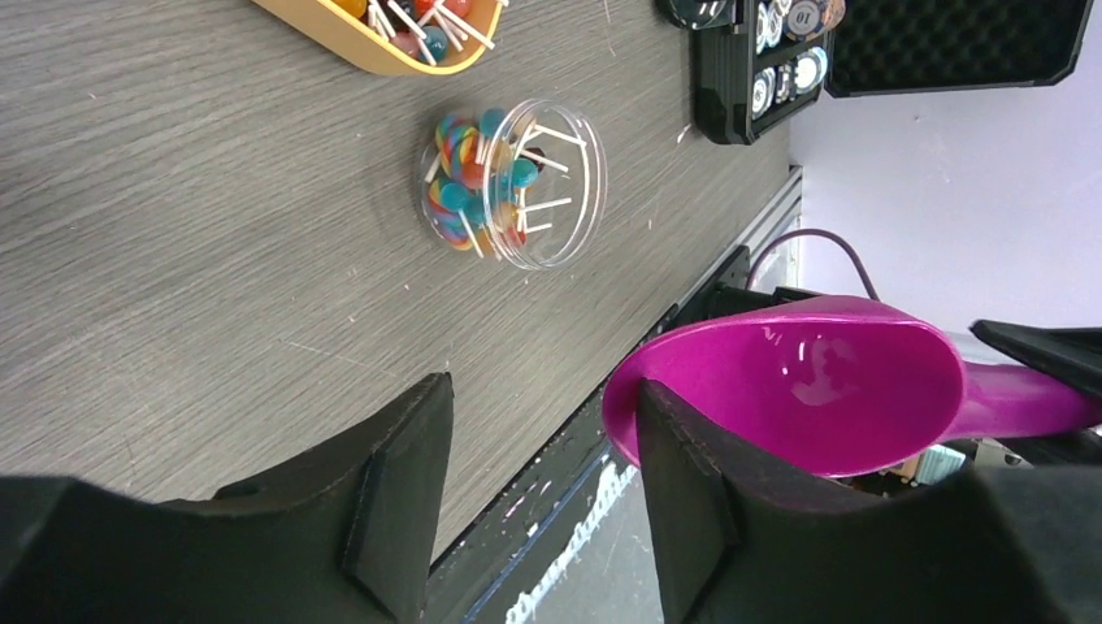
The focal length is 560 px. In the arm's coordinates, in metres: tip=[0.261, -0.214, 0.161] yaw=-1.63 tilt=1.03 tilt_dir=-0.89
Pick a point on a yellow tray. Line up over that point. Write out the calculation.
Yellow tray: at (380, 52)
Going straight down, the gripper lands at: (274, 301)
Error right in the picture ~ 0.033 m
Error up in the picture ~ 0.098 m
Picture right, in the arm's axes = (cos(yaw), sin(yaw)) = (cos(-1.63), sin(-1.63)) = (-0.059, -0.998)
Picture up, in the arm's axes = (-sin(yaw), cos(yaw)) = (0.998, -0.059)
Move = error right * picture right + error up * picture up = 0.033 * (-0.059, -0.998) + 0.098 * (0.998, -0.059) = (0.096, -0.039) m
Target = tip + move = (0.261, -0.214) + (0.096, -0.039) = (0.357, -0.253) m
Length of the move = sqrt(0.096**2 + (-0.039)**2) = 0.104 m
Lined up before the move (within 0.02 m)? 0.104 >= 0.02, so no
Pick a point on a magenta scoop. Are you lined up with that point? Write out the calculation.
Magenta scoop: at (824, 376)
Going straight down, the gripper lands at: (274, 301)
Error right in the picture ~ 0.076 m
Error up in the picture ~ -0.008 m
Picture right, in the arm's axes = (cos(yaw), sin(yaw)) = (cos(-1.63), sin(-1.63)) = (-0.059, -0.998)
Picture up, in the arm's axes = (-sin(yaw), cos(yaw)) = (0.998, -0.059)
Move = error right * picture right + error up * picture up = 0.076 * (-0.059, -0.998) + (-0.008) * (0.998, -0.059) = (-0.012, -0.075) m
Target = tip + move = (0.261, -0.214) + (-0.012, -0.075) = (0.249, -0.289) m
Length of the move = sqrt((-0.012)**2 + (-0.075)**2) = 0.076 m
Lined up (within 0.02 m)? 0.076 >= 0.02, so no
